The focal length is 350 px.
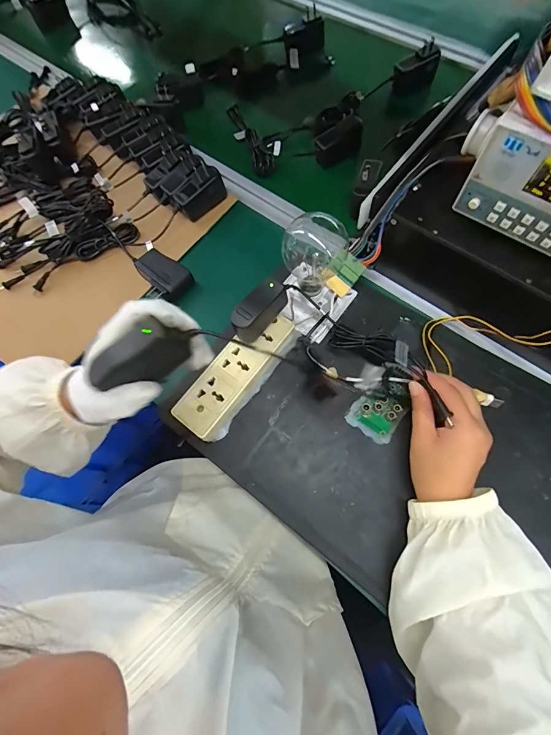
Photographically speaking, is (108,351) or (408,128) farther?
(408,128)

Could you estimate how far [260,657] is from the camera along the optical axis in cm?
29.2

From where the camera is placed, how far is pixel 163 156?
51.0 cm

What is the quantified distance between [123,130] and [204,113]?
0.148 meters

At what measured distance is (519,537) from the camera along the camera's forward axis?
0.959 ft

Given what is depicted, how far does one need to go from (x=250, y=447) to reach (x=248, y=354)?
0.352 ft

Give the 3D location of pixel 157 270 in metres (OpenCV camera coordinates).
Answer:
(-0.156, -0.129, 0.460)

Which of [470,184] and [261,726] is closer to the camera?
[261,726]

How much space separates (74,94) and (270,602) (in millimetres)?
821

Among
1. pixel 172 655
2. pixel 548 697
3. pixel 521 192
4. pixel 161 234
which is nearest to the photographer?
pixel 172 655

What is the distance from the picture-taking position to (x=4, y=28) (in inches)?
31.71

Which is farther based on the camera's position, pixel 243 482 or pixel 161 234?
pixel 161 234

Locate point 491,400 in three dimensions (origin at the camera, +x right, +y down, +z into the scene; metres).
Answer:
(0.233, 0.036, 0.375)

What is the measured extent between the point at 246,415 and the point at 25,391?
21.9 cm

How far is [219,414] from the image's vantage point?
0.384m

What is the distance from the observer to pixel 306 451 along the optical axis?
39.0 cm

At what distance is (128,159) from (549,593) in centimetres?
73.5

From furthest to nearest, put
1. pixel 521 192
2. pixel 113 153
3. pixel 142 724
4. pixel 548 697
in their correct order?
pixel 113 153 → pixel 521 192 → pixel 548 697 → pixel 142 724

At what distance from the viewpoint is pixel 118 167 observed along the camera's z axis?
1.827 feet

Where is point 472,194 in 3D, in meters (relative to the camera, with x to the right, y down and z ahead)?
(0.185, -0.163, 0.327)

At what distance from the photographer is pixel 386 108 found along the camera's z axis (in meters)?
0.602

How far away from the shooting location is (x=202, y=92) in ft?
1.979

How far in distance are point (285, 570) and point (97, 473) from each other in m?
0.523
